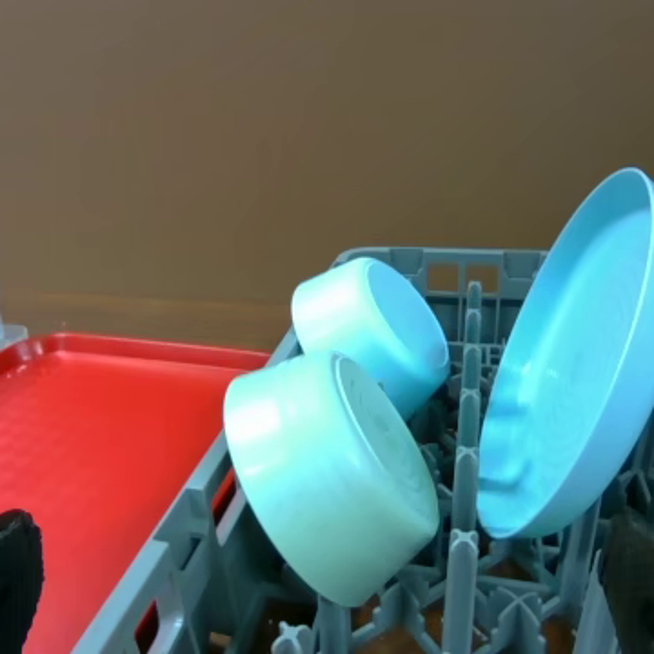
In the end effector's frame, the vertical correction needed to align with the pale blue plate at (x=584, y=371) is 8.5 centimetres down.
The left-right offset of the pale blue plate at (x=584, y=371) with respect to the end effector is 14.2 centimetres to the right.
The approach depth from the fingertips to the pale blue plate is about 21.0 centimetres.
